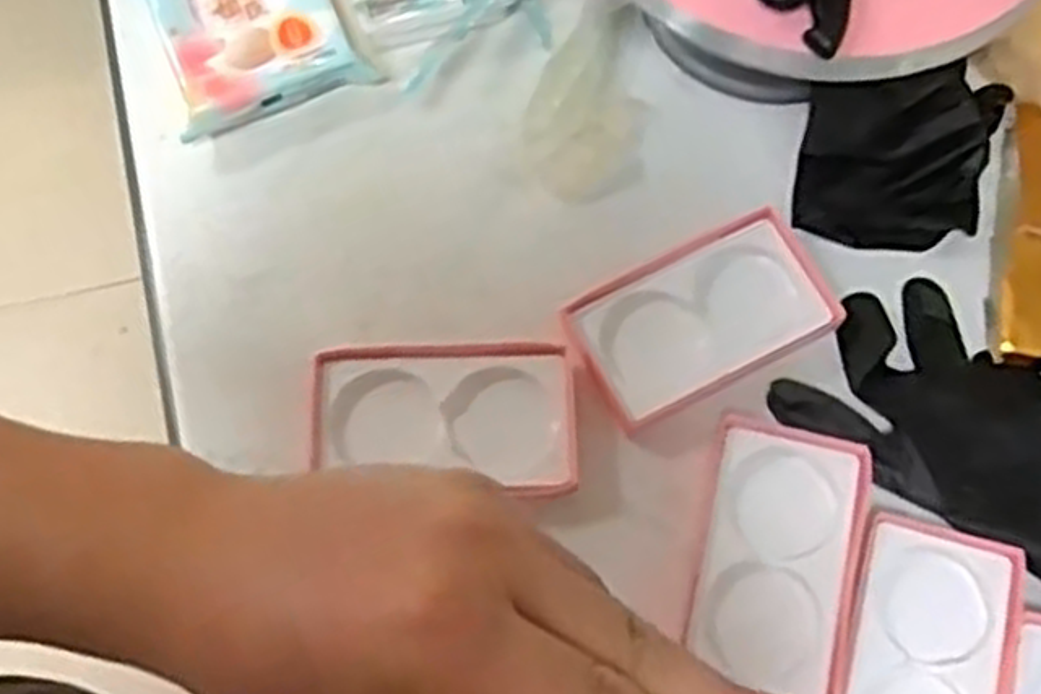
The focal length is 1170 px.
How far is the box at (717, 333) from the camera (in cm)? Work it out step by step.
Opposite edges: (590, 374), (811, 263)
Physical size ≈ 14.4 cm
Size in the image = √((811 − 590)² + (374 − 263)²) = 247 px
Distance from the camera = focal length × physical size ÷ size in the image = 1170 × 14.4 ÷ 247 = 68.2 cm
